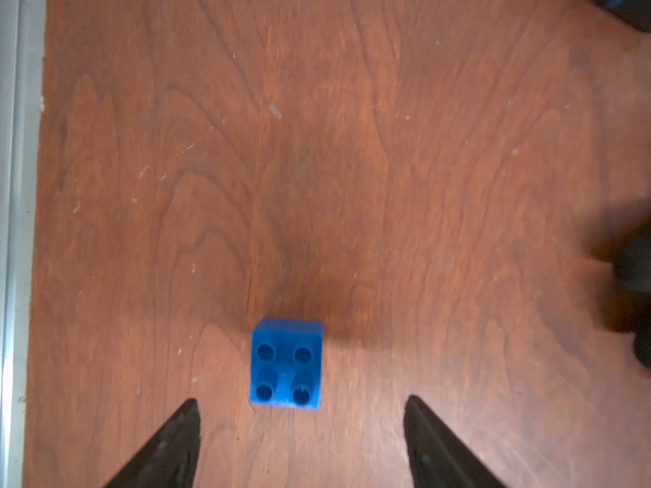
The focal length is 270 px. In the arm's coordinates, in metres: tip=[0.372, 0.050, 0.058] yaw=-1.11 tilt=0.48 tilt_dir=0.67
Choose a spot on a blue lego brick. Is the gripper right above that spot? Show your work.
Blue lego brick: pixel (286, 363)
Spot straight below the gripper: (310, 376)
Offset right in the image ≈ -0.011 m
Offset up in the image ≈ 0.005 m
Image right, in the arm's axes = (cos(yaw), sin(yaw)) = (cos(-1.11), sin(-1.11)) = (0.445, -0.896)
Image up, in the arm's axes = (-sin(yaw), cos(yaw)) = (0.896, 0.445)
Move = offset right * image right + offset up * image up = -0.011 * (0.445, -0.896) + 0.005 * (0.896, 0.445) = (0.000, 0.012) m
Goal = tip + move = (0.372, 0.050) + (0.000, 0.012) = (0.372, 0.062) m
Length of the move = sqrt(0.000^2 + 0.012^2) = 0.012 m
Lined up (within 0.02 m)? 0.012 < 0.02, so yes
